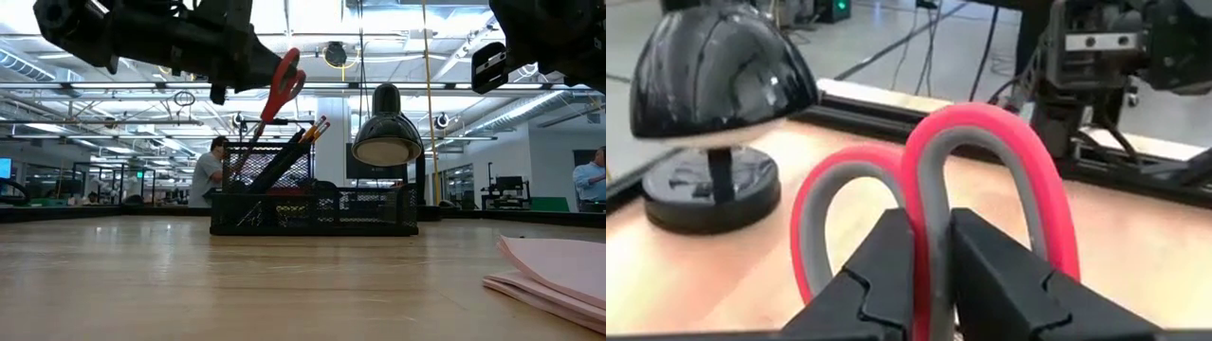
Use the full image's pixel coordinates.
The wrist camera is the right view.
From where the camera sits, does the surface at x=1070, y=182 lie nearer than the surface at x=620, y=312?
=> Nope.
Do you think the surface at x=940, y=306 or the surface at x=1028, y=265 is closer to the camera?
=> The surface at x=1028, y=265.
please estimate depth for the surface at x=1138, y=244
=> About 45.4 cm.
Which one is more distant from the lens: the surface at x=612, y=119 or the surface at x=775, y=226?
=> The surface at x=612, y=119.
